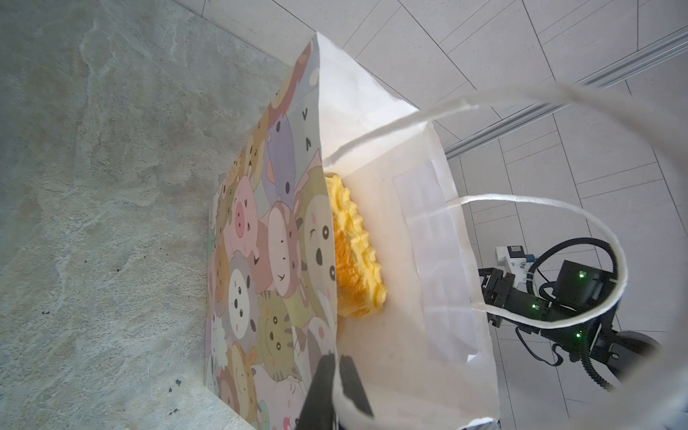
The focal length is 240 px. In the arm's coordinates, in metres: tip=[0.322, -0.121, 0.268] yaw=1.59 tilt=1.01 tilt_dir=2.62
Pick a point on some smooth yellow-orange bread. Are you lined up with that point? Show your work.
Smooth yellow-orange bread: at (361, 290)
Spot straight below the gripper: (296, 357)
Error right in the image ~ 0.095 m
Error up in the image ~ 0.038 m
Image right, in the arm's axes = (cos(yaw), sin(yaw)) = (cos(1.59), sin(1.59)) = (-0.019, 1.000)
Image up, in the arm's axes = (-sin(yaw), cos(yaw)) = (-1.000, -0.019)
Move = error right * image right + error up * image up = 0.095 * (-0.019, 1.000) + 0.038 * (-1.000, -0.019) = (-0.040, 0.094) m
Target = tip + move = (0.322, -0.121) + (-0.040, 0.094) = (0.282, -0.027) m
Distance to move = sqrt((-0.040)**2 + 0.094**2) = 0.102 m
Lined up (within 0.02 m)? 0.102 >= 0.02, so no
